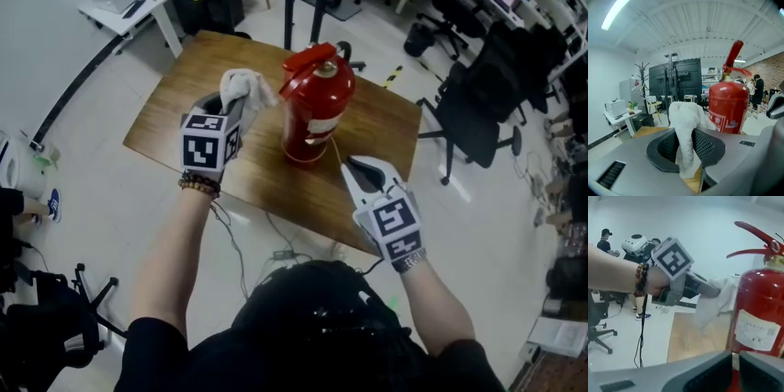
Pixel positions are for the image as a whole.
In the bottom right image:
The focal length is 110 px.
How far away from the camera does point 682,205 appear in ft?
7.403

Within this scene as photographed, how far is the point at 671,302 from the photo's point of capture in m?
0.300

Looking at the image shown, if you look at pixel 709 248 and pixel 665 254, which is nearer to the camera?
pixel 665 254

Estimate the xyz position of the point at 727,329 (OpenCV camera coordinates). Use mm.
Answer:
(246, 233, 667)

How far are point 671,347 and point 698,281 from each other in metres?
0.390

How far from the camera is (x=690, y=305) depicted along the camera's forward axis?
2.752 meters

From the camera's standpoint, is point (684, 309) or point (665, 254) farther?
point (684, 309)

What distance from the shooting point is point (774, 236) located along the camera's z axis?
172.4 centimetres

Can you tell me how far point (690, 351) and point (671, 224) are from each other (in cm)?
264.5

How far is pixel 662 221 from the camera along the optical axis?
8.080ft

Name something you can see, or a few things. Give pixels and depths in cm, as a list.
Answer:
- red cylinder (766, 311): 13.2 cm
- cloth (717, 298): 31.0 cm

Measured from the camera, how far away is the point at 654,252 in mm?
242

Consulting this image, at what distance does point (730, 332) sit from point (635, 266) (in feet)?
0.825

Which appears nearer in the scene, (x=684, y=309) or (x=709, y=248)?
(x=709, y=248)

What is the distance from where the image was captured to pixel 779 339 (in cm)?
13.3

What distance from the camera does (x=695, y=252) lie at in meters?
2.376

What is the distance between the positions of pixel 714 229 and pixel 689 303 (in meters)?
1.747

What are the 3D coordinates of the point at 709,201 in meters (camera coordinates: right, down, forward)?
(0.322, -2.013, 2.049)
